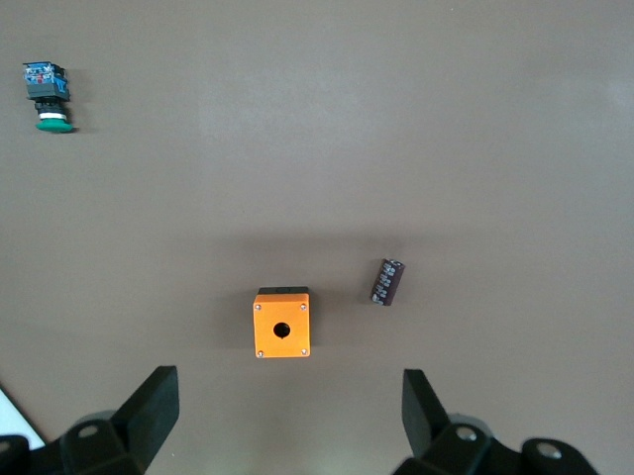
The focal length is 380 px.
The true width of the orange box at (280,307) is 3 inches.
